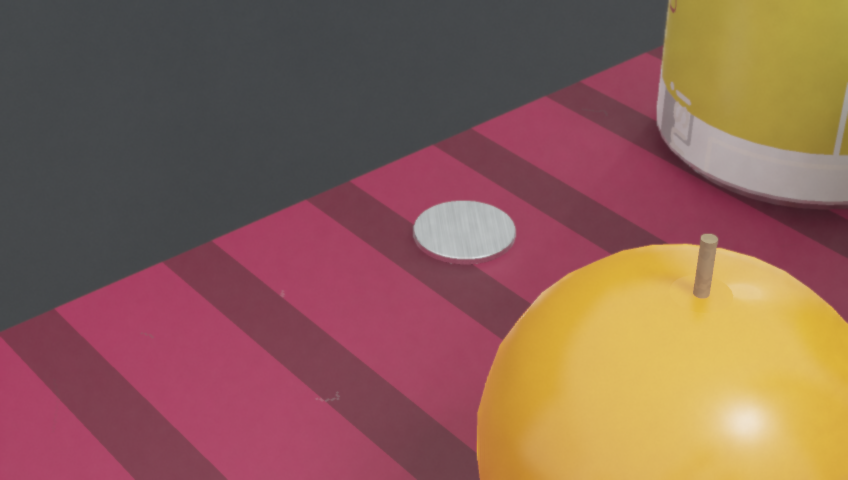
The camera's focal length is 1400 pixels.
the coin at column 464, row 232–the spot at pixel column 568, row 191 distance (inches) = 1.3
the spot at pixel column 516, row 308–the spot at pixel column 783, row 320 distance (inches) = 4.2
the spot at pixel column 629, row 310–the spot at pixel column 347, row 457 distance (inches) = 3.2
the spot at pixel column 317, row 170–the spot at pixel column 204, row 6 distance (inches) = 4.8
